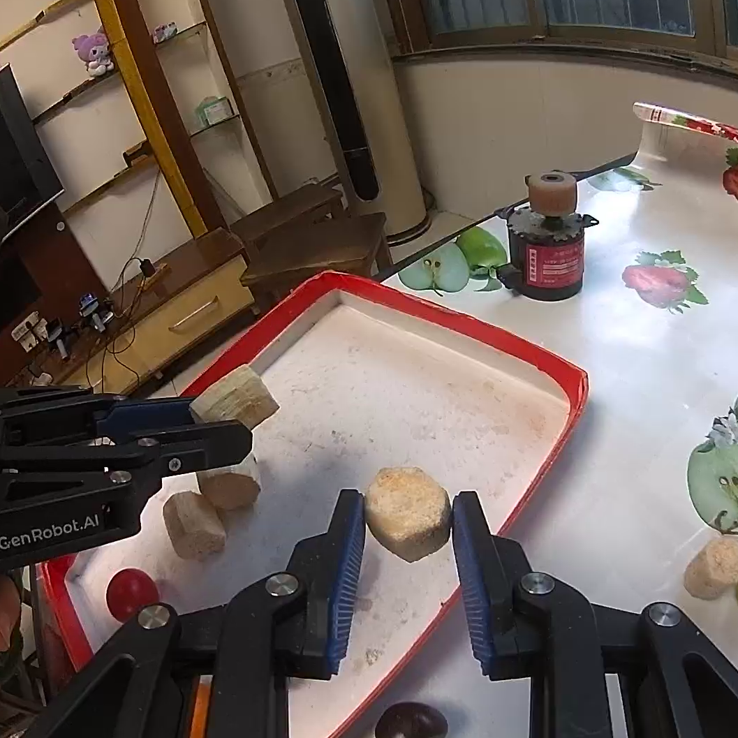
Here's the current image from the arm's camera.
Query: Estimate depth: the small motor at x=547, y=228. [centimeters] Leave out the unit.
Result: 27.4
Query: Determine whether the smaller round beige chunk at x=407, y=503 is wider than 1.5 centimeters. True or false?
Result: True
Query: Distance, the smaller round beige chunk at x=407, y=503 to the small motor at x=547, y=228 (centimeters)? Leave out the unit.
Result: 23.6
Query: Estimate the camera's range to the smaller round beige chunk at x=407, y=503. [centimeters] Leave out the unit.
Result: 11.6
